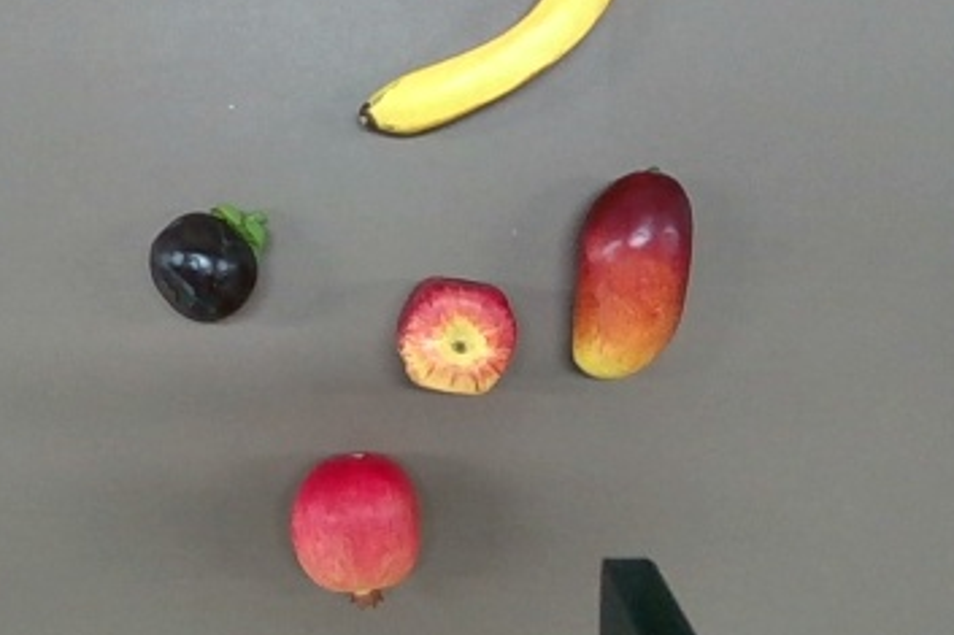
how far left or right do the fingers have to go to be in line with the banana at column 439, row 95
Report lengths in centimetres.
right by 5.1
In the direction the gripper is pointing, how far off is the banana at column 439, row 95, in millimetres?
433
